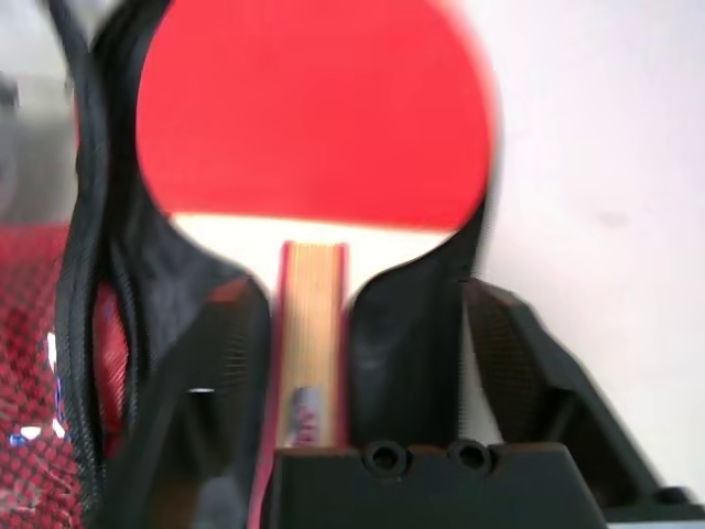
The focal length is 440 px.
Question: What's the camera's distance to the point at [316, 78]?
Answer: About 6.9 inches.

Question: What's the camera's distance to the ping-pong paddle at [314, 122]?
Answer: About 6.9 inches.

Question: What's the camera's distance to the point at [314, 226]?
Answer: About 6.7 inches.

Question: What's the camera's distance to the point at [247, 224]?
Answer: About 6.6 inches.

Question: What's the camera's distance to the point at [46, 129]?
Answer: About 7.2 inches.

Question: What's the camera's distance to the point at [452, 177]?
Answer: About 6.9 inches.

